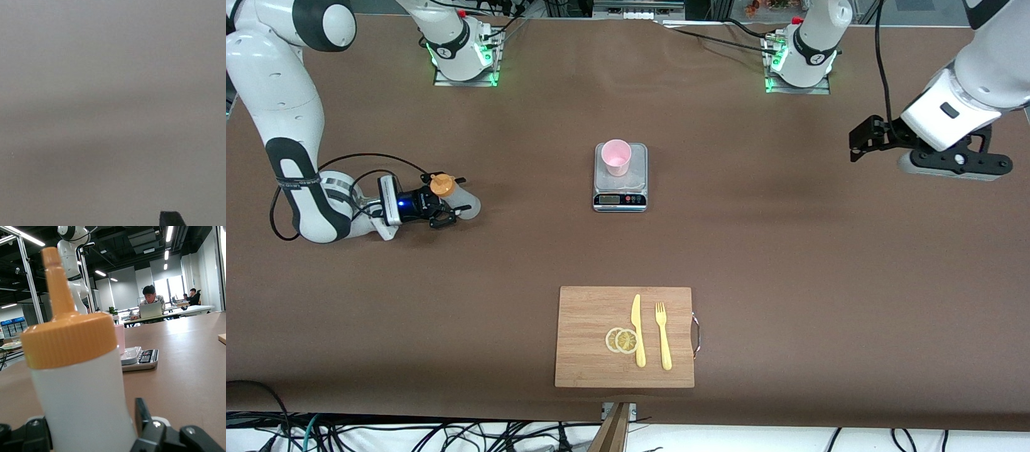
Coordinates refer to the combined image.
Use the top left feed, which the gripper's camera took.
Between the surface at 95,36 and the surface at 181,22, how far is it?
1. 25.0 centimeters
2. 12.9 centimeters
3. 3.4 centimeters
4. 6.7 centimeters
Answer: 2. 12.9 centimeters
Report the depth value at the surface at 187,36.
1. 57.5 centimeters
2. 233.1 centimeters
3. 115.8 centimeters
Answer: 1. 57.5 centimeters
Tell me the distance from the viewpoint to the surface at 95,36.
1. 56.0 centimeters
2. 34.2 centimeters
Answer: 1. 56.0 centimeters
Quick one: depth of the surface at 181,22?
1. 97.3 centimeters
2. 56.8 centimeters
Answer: 2. 56.8 centimeters
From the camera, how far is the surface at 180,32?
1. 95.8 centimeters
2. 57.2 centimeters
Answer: 2. 57.2 centimeters
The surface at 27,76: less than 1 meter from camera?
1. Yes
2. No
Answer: 1. Yes
